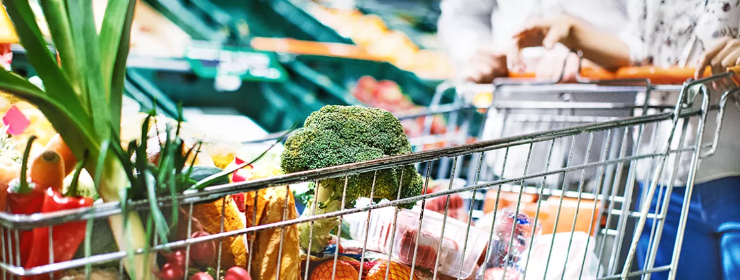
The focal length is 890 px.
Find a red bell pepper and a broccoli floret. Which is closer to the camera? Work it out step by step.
Red bell pepper: at (24, 206), depth ≈ 90.3 cm
Broccoli floret: at (347, 148), depth ≈ 106.2 cm
Compare the depths: 90.3 < 106.2
Closer to the camera: red bell pepper
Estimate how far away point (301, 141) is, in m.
1.06
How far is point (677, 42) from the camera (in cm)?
145.3
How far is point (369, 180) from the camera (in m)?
1.05
